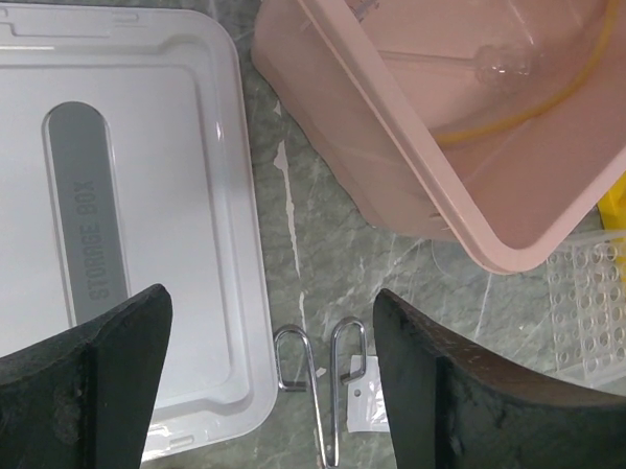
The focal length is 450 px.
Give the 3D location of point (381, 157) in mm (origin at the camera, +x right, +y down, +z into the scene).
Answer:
(37, -42, 249)

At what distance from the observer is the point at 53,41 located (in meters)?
0.264

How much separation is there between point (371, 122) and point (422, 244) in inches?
6.93

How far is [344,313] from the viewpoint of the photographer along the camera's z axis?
352 mm

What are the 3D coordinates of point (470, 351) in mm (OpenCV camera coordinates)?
(33, 24, 95)

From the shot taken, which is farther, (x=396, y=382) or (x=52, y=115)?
(x=52, y=115)

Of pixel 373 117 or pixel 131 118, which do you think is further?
pixel 131 118

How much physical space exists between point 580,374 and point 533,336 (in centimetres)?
6.3

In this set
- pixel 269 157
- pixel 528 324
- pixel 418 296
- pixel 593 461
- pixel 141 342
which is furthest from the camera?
pixel 528 324

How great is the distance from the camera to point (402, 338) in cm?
11.3

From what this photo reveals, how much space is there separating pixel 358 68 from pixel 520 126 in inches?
8.53

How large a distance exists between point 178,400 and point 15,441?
0.805 ft

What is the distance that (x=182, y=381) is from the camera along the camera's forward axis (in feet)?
0.954

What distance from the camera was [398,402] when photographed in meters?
0.115

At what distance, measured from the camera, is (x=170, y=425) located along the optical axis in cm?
28.8

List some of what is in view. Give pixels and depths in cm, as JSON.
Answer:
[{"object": "scissors", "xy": [333, 429], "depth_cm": 34.6}]

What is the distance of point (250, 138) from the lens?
32.5 centimetres

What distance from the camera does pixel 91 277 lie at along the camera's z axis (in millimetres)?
269
